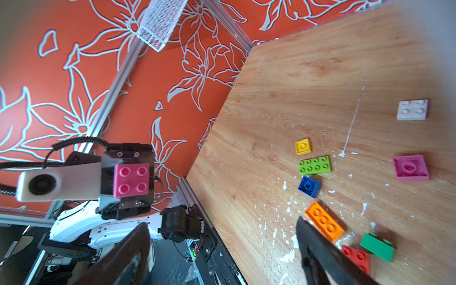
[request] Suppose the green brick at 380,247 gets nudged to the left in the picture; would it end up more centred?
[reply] Yes.
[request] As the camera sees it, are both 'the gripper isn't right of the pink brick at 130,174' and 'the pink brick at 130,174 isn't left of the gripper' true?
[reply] No.
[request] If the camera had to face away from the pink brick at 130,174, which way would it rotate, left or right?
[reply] Right.
